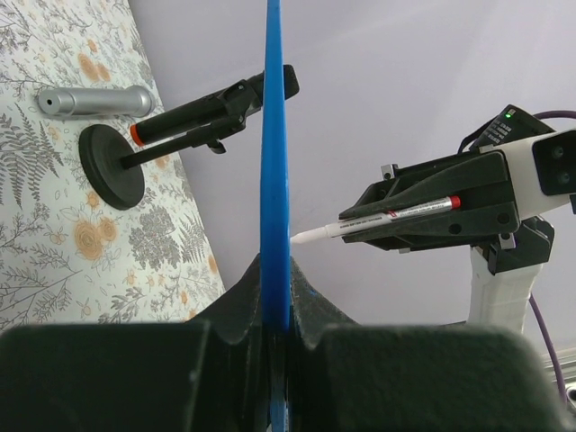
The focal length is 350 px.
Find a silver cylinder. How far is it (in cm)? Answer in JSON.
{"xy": [132, 101], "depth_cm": 51.5}
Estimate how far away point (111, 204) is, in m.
0.440
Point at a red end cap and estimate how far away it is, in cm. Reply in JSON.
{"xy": [132, 128], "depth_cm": 49.0}
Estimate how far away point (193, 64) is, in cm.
76.6
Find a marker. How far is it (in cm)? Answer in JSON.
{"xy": [451, 202], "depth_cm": 25.5}
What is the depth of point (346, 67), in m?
0.737
